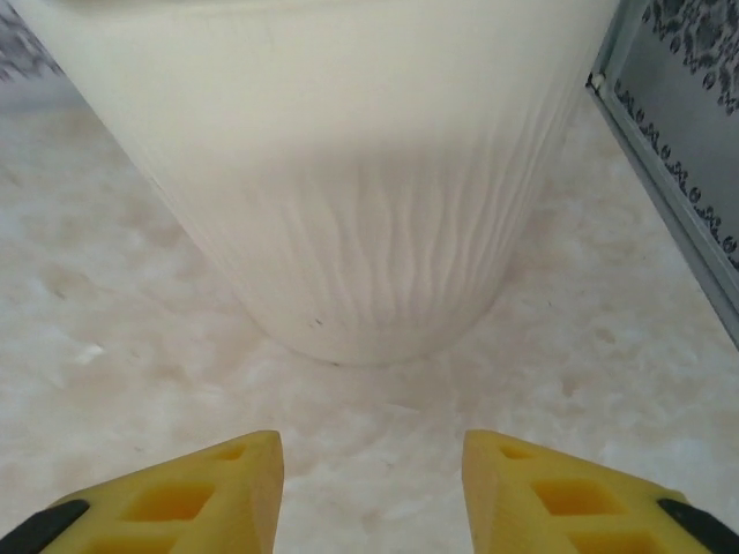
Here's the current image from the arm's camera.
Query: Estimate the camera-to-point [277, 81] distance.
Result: around 5.1 in
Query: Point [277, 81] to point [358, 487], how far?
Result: around 8.9 in
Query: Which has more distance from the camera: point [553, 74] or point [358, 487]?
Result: point [358, 487]
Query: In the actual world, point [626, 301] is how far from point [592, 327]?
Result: around 1.4 in
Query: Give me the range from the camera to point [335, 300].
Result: around 9.0 in
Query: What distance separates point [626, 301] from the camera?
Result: around 12.7 in
